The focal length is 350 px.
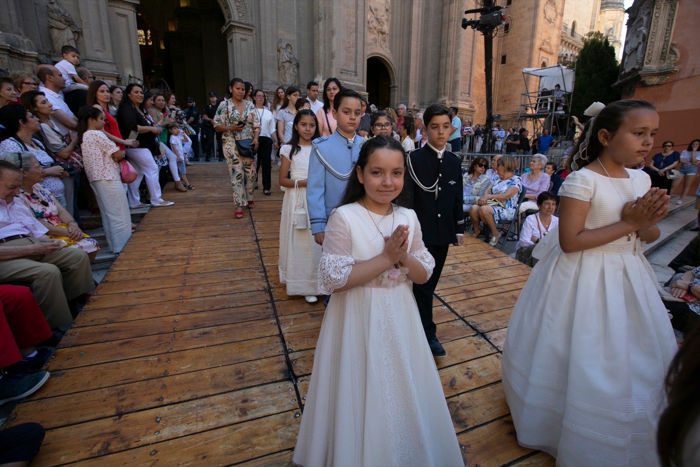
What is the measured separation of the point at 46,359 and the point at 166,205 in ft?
12.6

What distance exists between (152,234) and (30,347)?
243 centimetres

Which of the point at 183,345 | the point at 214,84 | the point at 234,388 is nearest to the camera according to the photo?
the point at 234,388

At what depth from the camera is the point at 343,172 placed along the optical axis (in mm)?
2766

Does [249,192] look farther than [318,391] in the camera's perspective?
Yes

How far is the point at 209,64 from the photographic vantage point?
16.3 meters

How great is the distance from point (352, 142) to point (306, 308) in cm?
156

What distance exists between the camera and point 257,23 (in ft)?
41.8

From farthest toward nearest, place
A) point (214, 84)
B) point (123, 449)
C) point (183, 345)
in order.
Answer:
point (214, 84), point (183, 345), point (123, 449)

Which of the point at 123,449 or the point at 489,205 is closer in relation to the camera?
the point at 123,449

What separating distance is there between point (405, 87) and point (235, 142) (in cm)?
1500

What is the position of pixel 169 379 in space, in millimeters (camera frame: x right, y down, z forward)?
(-1186, 955, 2305)

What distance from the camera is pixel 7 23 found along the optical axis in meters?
7.57

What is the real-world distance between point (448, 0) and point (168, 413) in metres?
20.5

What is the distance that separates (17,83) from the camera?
15.7 feet

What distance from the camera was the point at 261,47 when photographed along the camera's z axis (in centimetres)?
1279

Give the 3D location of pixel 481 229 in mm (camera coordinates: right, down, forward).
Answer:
(2415, -73, 6480)

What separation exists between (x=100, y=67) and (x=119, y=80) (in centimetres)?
54

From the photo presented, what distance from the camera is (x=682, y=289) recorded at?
10.1 ft

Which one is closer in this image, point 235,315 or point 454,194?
point 454,194

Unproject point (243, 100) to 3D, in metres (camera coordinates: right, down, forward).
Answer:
(-1.63, -2.03, 5.38)

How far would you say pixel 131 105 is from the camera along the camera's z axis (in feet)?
18.3

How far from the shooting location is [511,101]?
80.6 feet
